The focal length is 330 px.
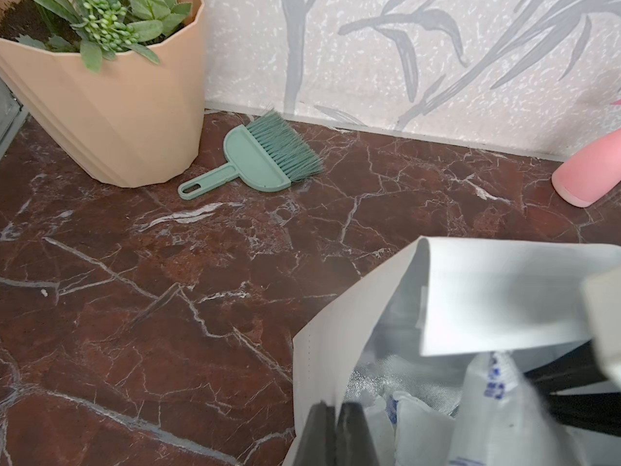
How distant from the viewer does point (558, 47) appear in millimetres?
484

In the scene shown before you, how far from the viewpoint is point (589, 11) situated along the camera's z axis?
17.45 inches

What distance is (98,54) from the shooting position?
0.845ft

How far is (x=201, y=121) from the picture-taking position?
0.434 metres

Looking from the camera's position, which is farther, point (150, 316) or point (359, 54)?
point (359, 54)

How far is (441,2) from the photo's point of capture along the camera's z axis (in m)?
0.439

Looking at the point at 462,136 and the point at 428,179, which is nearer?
the point at 428,179

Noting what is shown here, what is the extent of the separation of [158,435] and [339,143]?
42.5 centimetres

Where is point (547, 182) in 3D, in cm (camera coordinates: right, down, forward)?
(44.8, -8.9, 57.9)

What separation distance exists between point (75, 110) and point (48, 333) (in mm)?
200

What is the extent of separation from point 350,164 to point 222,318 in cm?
28.8

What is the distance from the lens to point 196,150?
0.456 meters

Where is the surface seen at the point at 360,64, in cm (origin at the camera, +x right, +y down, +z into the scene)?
(8.0, -24.7, 50.9)

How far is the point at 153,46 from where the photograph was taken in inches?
11.29

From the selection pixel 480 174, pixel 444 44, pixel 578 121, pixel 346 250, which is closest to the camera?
pixel 346 250

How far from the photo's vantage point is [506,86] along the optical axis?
1.758ft

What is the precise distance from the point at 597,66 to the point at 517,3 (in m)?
0.205
